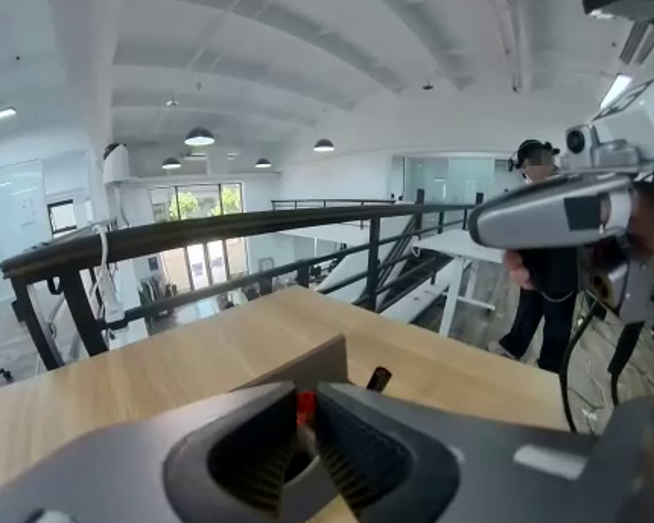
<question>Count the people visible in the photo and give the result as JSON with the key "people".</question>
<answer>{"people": 1}</answer>
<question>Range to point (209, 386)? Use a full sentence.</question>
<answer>Seen from the camera, point (209, 386) lies at a depth of 33.4cm.</answer>
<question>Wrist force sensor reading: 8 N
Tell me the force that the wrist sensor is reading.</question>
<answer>The wrist sensor is reading 8 N.</answer>
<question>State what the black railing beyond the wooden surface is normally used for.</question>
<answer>It is normally used to keep people from falling over an edge.</answer>
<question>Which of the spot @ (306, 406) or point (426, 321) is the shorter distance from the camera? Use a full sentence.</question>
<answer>Of the spot @ (306, 406) and point (426, 321), the one in front from the camera's view is the spot @ (306, 406).</answer>
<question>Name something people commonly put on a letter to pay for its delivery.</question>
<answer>A postage stamp</answer>
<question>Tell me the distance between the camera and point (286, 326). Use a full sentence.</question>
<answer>Point (286, 326) sits 54.7cm from the camera.</answer>
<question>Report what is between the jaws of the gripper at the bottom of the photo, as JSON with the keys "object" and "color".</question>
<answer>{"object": "small item, mostly hidden", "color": "red"}</answer>
